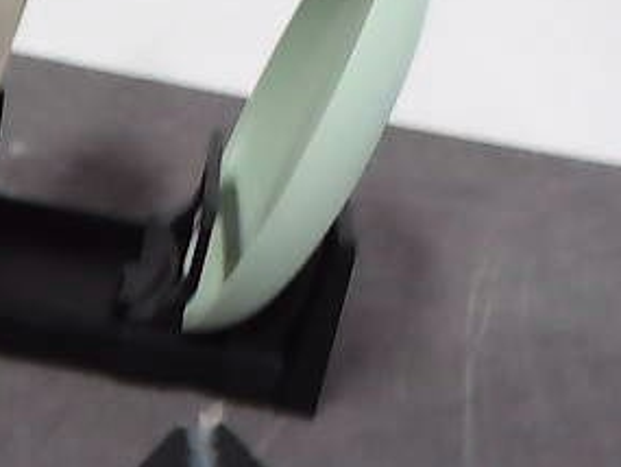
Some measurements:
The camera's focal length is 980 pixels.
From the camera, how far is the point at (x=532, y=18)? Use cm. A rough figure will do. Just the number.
77

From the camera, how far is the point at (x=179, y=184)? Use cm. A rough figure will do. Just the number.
59

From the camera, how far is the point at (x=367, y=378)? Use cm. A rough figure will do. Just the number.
43

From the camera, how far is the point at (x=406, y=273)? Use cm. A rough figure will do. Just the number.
54

